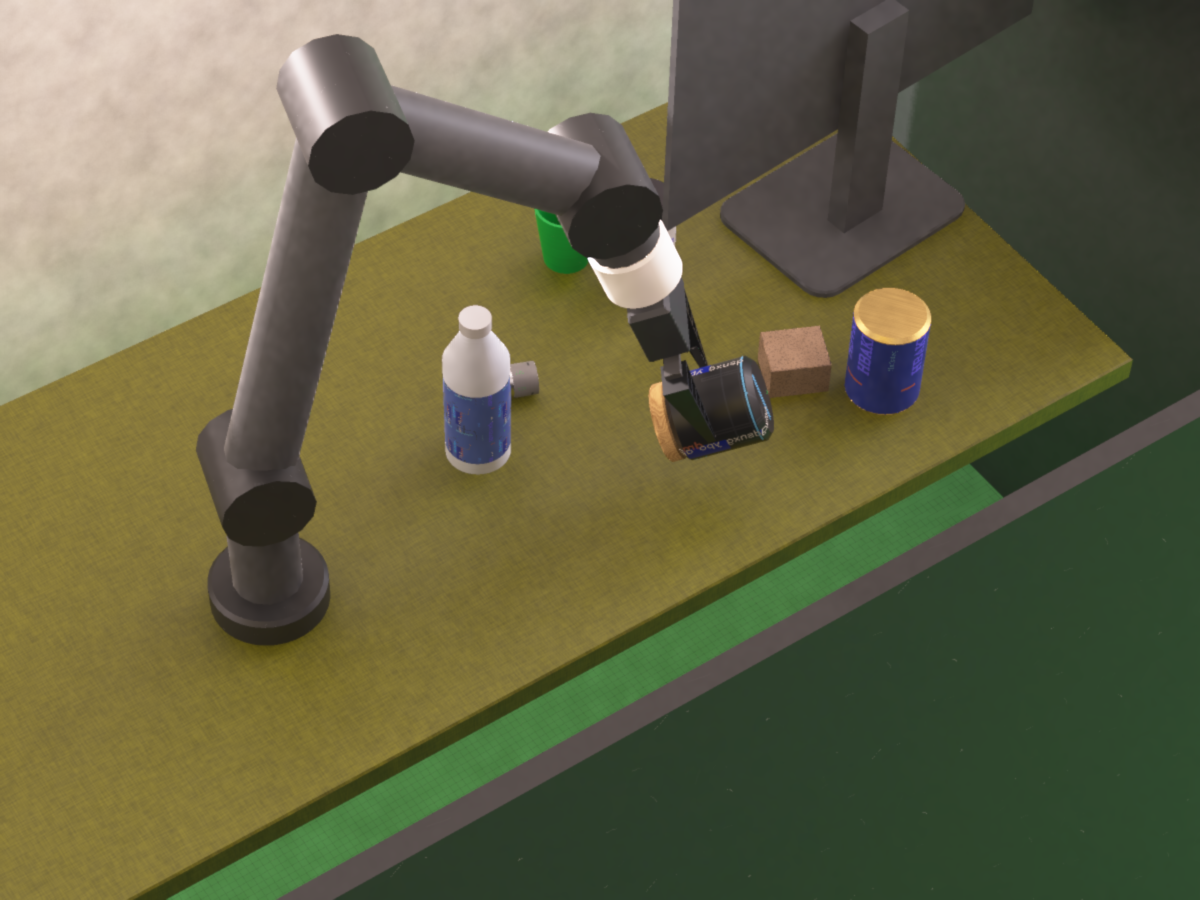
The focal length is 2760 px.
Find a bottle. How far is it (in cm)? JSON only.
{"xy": [476, 395], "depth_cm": 256.2}
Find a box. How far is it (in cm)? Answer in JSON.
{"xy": [794, 361], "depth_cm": 269.8}
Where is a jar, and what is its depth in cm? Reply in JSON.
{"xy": [724, 407], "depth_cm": 251.9}
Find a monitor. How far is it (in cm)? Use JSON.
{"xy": [796, 96], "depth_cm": 268.3}
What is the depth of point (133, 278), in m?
2.84
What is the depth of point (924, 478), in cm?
267.2
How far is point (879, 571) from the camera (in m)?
1.93
